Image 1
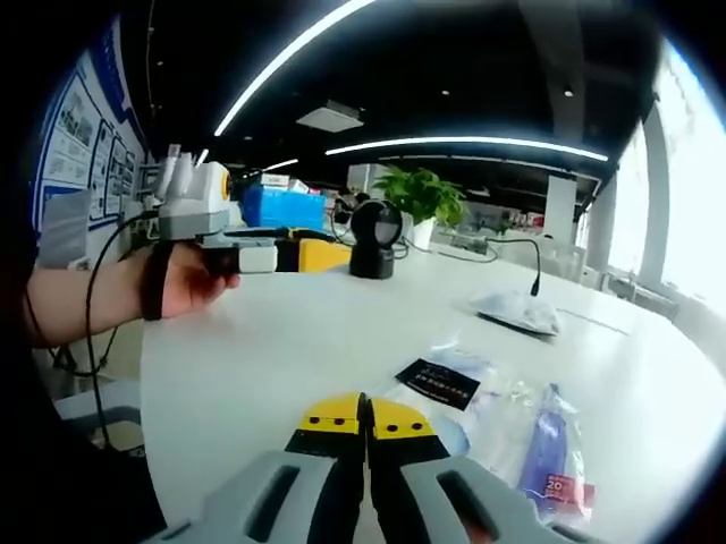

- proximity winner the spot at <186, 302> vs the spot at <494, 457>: spot at <494, 457>
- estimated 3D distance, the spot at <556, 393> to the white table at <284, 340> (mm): 244
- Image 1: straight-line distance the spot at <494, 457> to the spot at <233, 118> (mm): 5379
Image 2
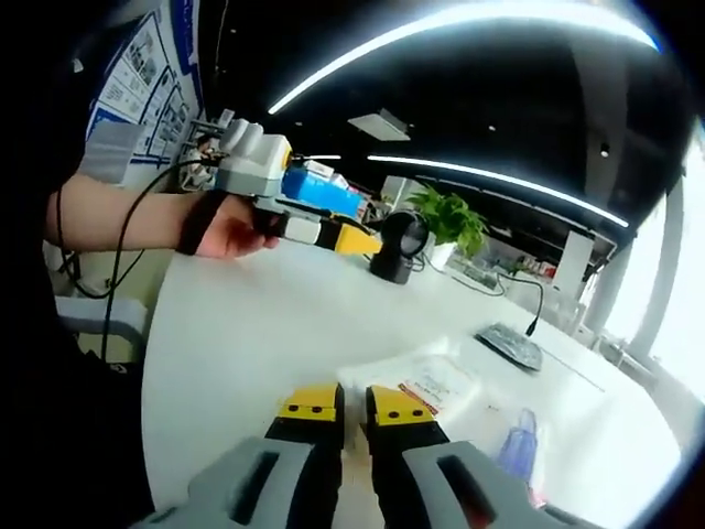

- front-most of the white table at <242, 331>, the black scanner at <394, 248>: white table
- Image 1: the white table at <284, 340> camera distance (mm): 195
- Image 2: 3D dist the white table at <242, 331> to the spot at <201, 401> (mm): 71
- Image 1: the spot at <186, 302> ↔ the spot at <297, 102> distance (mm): 4277
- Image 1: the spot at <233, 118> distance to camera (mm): 3264
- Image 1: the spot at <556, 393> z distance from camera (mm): 146
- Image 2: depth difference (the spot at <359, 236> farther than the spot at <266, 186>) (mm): 35
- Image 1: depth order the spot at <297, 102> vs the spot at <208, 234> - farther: spot at <297, 102>
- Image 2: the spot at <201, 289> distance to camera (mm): 168
